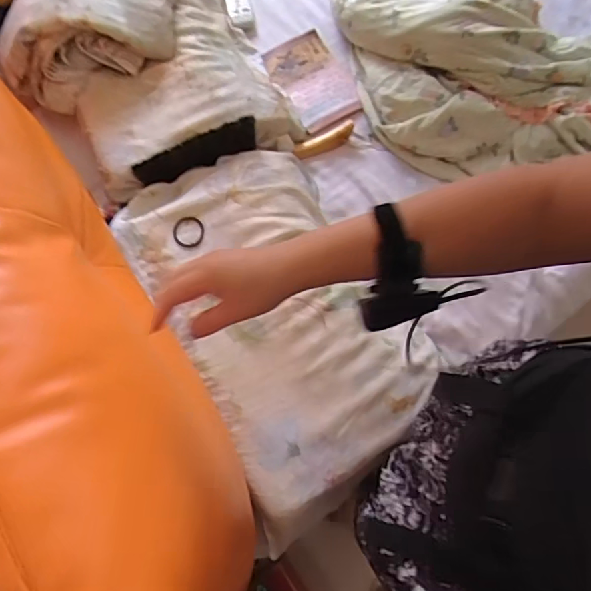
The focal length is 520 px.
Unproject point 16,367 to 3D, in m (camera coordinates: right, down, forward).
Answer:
(-0.224, 0.058, 0.418)

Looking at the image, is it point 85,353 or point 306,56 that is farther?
point 306,56

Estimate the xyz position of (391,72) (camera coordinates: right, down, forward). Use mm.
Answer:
(184, -428, 997)

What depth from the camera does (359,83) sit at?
3.333 ft

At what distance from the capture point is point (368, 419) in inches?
30.01

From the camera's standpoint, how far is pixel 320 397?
0.768 metres

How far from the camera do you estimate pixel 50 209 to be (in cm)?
60.4

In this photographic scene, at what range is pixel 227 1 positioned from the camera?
1.106 meters

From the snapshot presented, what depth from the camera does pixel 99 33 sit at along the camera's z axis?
907 mm

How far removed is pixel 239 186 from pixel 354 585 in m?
1.024

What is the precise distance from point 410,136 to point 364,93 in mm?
129

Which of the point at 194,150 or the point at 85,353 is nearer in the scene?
the point at 85,353

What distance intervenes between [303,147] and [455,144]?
286mm

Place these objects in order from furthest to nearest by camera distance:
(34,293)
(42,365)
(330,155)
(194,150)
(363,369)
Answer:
1. (330,155)
2. (194,150)
3. (363,369)
4. (34,293)
5. (42,365)

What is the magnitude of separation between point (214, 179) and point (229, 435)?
428 mm

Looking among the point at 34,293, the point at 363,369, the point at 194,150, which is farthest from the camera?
the point at 194,150

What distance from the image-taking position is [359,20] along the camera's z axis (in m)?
0.999

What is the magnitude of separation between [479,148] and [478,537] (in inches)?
29.85

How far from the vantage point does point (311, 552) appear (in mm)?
1318

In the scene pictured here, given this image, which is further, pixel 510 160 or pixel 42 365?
pixel 510 160

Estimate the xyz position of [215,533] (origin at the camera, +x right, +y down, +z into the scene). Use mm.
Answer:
(-86, 257, 563)

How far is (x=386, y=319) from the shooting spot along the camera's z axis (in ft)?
1.498

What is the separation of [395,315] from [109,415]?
0.258 metres
